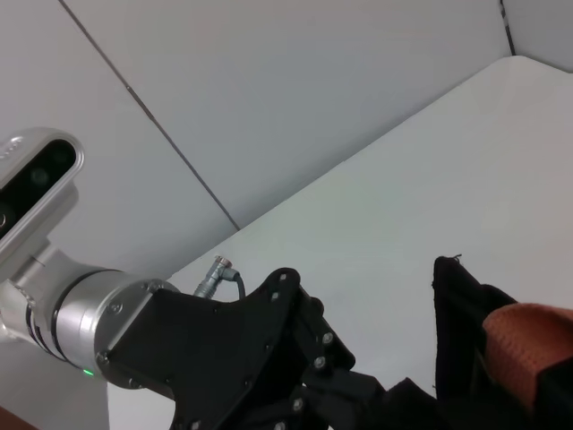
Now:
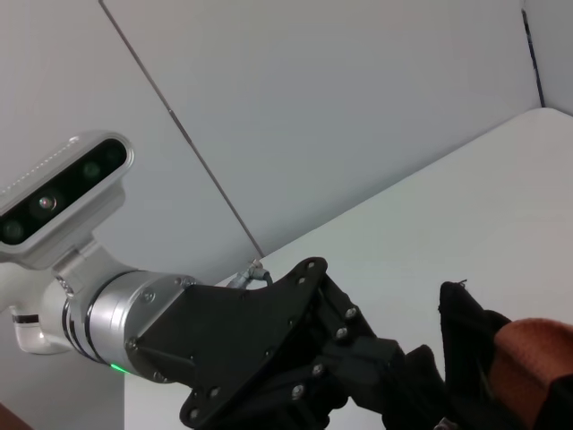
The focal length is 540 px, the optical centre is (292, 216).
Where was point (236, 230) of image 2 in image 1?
[209, 205]
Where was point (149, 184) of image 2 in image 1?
[112, 165]
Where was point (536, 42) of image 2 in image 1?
out of view
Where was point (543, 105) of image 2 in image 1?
[513, 53]
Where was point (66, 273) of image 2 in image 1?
[25, 282]
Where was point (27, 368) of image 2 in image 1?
[6, 360]
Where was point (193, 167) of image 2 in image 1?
[158, 143]
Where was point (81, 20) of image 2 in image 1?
out of view
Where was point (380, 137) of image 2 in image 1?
[349, 98]
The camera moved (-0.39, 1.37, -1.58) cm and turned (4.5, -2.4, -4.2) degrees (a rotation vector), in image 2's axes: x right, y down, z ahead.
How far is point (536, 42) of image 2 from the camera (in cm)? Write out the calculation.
Same point in image 1: out of view, so can't triangulate
Depth ≈ 65.3 cm
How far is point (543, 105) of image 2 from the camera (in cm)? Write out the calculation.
Same point in image 1: (513, 53)
Lens distortion: small
With the camera's turn undone = (513, 53) rotated by (-4.5, 2.4, 4.2) degrees = (545, 113)
Disparity in y = 113 - 105 = 8 px, too small to triangulate
Depth ≈ 70.4 cm
